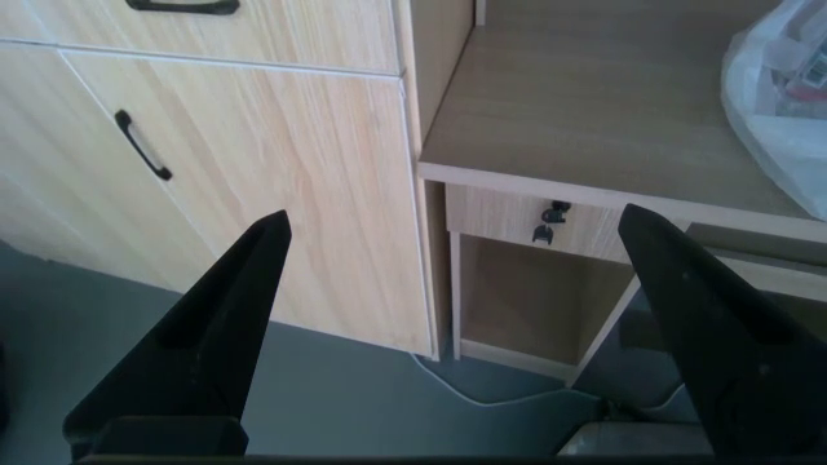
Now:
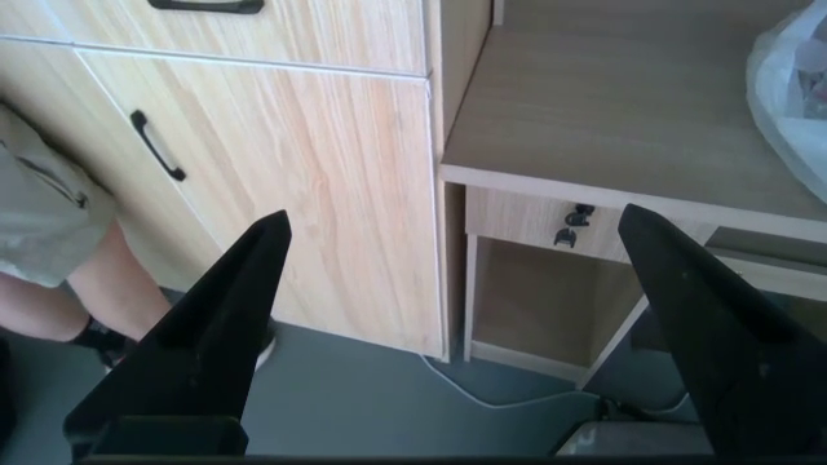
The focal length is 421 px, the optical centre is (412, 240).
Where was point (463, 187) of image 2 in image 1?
[442, 185]
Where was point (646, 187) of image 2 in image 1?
[621, 185]
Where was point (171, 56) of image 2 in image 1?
[152, 56]
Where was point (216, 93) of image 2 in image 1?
[197, 93]
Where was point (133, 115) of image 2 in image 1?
[117, 115]
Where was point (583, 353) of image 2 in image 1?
[571, 351]
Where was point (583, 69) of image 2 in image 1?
[562, 68]
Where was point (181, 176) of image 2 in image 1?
[167, 175]
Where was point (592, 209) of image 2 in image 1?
[568, 206]
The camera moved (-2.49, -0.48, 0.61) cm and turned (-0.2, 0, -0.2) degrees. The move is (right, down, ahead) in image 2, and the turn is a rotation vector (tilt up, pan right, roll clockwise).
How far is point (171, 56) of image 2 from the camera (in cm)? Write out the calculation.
In image 1: (152, 56)
Lens distortion: small
Without the rotation = (152, 56) rotated by (0.2, 0, 0.2) degrees = (152, 53)
Disparity in x = 152 - 171 = -19 px
Pixels from centre = 152 - 412 = -260 px
Depth = (focal length * move right - pixels from centre * move ahead) / disparity = (421 * (-2.49) - (-260) * 0.61) / (-19) = (-1048.29 - (-158.6)) / (-19) = -889.69 / (-19) = 46.8 cm
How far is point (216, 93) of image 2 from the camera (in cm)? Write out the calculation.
In image 1: (197, 93)
Lens distortion: small
Without the rotation = (197, 93) rotated by (0.2, 0, 0.2) degrees = (197, 91)
Disparity in x = 197 - 216 = -19 px
Pixels from centre = 197 - 412 = -215 px
Depth = (focal length * move right - pixels from centre * move ahead) / disparity = (421 * (-2.49) - (-215) * 0.61) / (-19) = (-1048.29 - (-131.15)) / (-19) = -917.14 / (-19) = 48.3 cm
